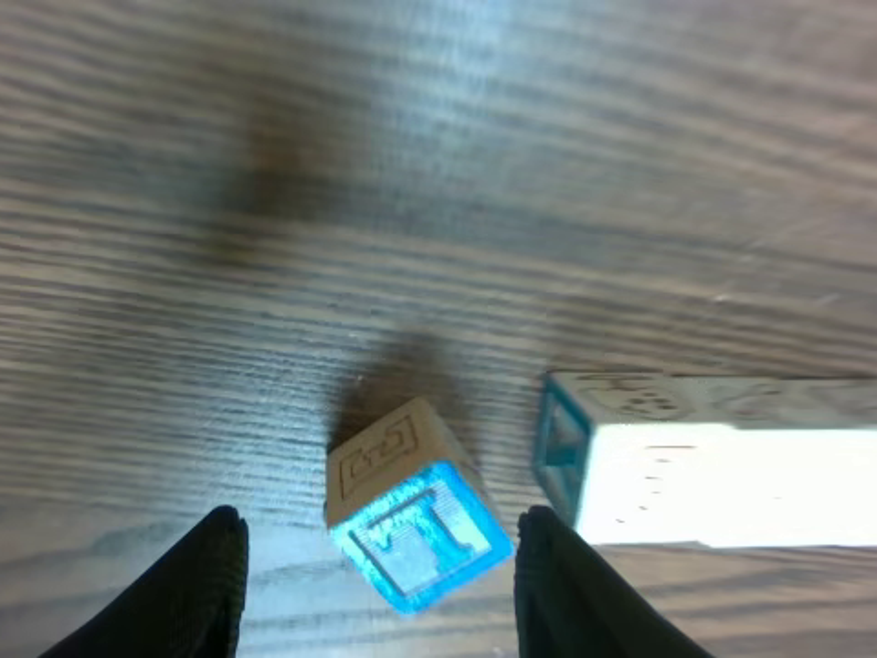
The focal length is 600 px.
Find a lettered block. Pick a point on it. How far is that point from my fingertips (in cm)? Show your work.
Where the fingertips would meet: pixel (367, 540), depth ~ 9.5 cm
Lettered block: pixel (417, 530), depth ~ 12.3 cm
Forward = object depth - fingertip depth = 12.3 - 9.5 = 2.8 cm
Right of the fingertips ~ 1.0 cm
Down from the fingertips ~ 0.8 cm
Distance = sqrt(forward**2 + right**2 + down**2) = sqrt(2.8**2 + 1.0**2 + 0.8**2) = 3.1 cm
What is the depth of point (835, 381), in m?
0.152
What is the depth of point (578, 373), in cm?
14.5
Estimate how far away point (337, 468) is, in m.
0.140
